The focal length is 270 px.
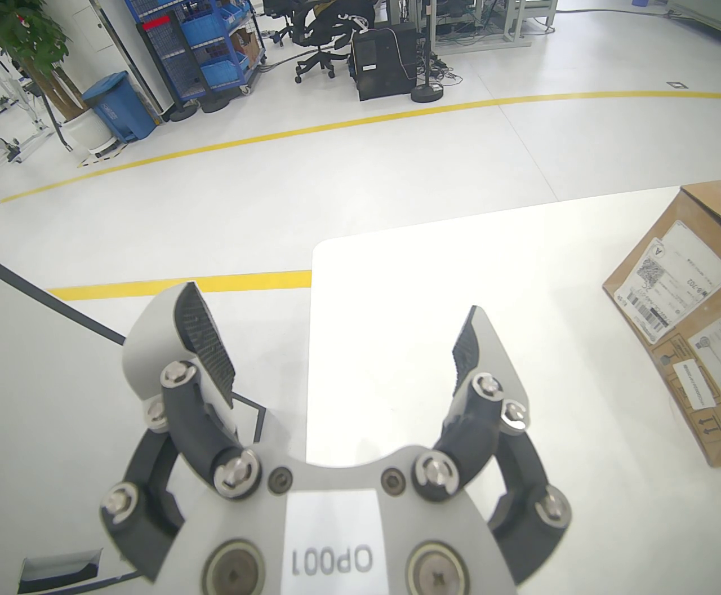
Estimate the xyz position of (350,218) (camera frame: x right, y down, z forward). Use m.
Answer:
(0.040, -0.397, 1.435)

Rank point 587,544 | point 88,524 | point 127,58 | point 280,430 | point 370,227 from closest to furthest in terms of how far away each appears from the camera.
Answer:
point 587,544, point 88,524, point 280,430, point 370,227, point 127,58

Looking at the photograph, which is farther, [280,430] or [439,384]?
[280,430]

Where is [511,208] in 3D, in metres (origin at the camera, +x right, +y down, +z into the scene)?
(0.818, -0.410, 1.278)

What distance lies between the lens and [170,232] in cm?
162.3

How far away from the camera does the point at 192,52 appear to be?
7.479ft

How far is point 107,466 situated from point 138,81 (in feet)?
10.841

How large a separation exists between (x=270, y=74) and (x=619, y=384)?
12.992ft

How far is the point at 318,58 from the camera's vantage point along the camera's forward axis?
259.6 centimetres

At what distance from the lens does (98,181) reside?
88.86 inches

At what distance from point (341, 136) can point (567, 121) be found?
147.5 cm

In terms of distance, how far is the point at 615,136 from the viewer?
1.445 metres

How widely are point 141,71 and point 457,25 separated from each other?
334.4 cm

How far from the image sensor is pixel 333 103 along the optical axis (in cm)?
226.9

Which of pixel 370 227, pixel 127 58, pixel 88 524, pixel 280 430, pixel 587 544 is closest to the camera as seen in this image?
pixel 587 544

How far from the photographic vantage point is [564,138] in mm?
1505

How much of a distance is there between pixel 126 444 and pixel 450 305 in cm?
54.1

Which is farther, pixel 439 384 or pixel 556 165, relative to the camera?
pixel 556 165

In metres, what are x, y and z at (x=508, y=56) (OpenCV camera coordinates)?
(1.528, -2.171, 2.301)

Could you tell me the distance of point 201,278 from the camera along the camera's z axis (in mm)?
1374

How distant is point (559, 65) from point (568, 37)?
90.8 centimetres

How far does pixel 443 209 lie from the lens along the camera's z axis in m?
1.359

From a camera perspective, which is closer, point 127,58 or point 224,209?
point 224,209
